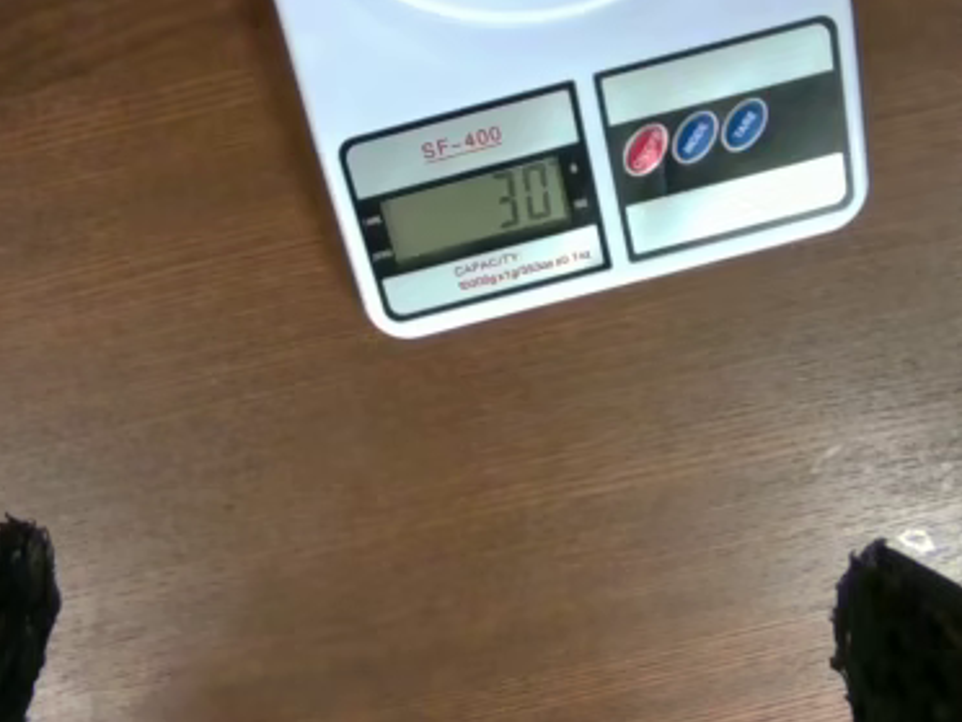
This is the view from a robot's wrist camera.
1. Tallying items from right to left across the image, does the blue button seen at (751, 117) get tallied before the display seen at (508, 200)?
yes
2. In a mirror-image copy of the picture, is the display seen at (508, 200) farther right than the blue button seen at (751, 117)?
yes
